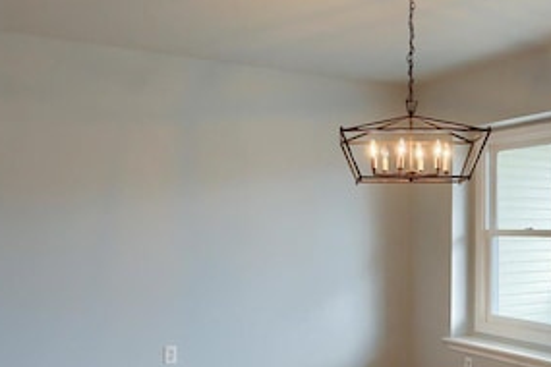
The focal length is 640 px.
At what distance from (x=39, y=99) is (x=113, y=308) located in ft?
4.67

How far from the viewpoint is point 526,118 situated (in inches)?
171

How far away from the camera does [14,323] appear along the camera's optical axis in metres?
4.14

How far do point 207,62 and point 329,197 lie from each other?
1.39 m

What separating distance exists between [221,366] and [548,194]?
8.79ft

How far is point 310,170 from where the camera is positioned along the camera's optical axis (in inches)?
199

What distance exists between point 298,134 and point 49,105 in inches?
70.0

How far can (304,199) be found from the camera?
5.02 metres

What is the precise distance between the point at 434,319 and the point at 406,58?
6.90 feet

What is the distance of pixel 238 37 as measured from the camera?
4179 mm

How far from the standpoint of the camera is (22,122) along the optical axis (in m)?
4.24

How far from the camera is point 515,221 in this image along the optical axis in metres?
4.66

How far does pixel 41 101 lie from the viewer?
14.1 feet

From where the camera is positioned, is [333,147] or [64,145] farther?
[333,147]

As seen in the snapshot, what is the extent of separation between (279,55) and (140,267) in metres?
1.76

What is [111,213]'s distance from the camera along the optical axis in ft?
14.4

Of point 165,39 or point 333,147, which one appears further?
point 333,147

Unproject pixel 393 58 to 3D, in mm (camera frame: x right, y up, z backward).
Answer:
(859, 891, -4594)

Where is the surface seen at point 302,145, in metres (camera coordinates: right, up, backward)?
(0.23, 0.29, -5.04)

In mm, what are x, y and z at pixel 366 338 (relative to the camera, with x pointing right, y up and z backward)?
(763, -1296, -5189)
